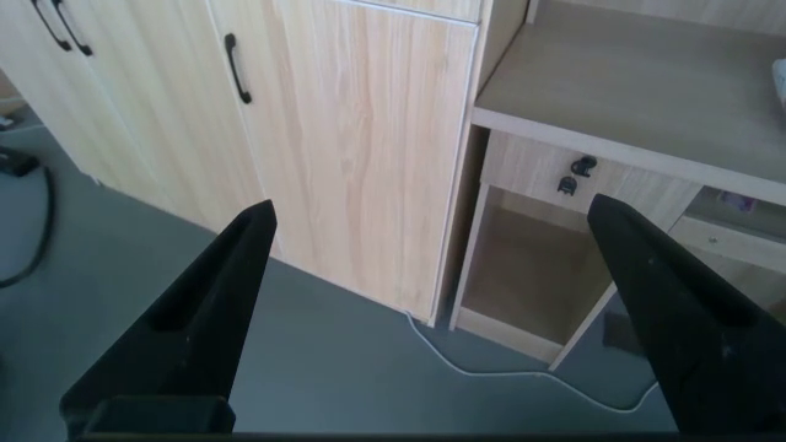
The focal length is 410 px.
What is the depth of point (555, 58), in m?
0.672
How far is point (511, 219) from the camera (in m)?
1.168
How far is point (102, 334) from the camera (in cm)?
108.8
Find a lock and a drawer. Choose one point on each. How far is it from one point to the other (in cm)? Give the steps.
Lock: at (580, 167), depth ≈ 56.9 cm
Drawer: at (528, 165), depth ≈ 61.4 cm
Offset across the image ≈ 5.8 cm
Depth offset = 61.4 - 56.9 = 4.5 cm
Distance = sqrt(offset across the image^2 + depth offset^2) = sqrt(5.8^2 + 4.5^2) = 7.3 cm
